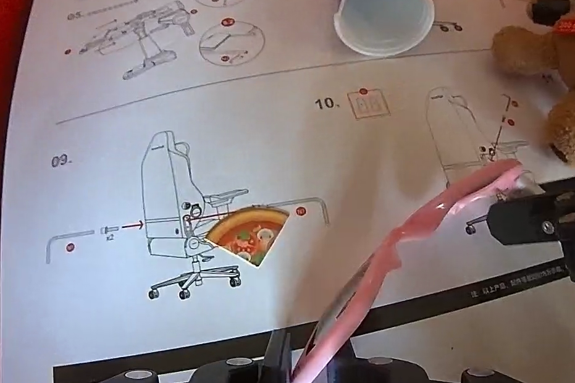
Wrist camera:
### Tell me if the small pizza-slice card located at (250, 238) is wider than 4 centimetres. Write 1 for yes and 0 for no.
0

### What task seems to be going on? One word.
Grasping

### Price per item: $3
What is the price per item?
$3 per item

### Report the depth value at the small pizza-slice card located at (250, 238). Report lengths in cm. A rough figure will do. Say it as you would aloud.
nineteen centimetres

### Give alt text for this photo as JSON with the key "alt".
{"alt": "A robot gripper and a pink object over a printed sheet of assembly drawings"}

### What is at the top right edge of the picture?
It is part of a brown plush toy.

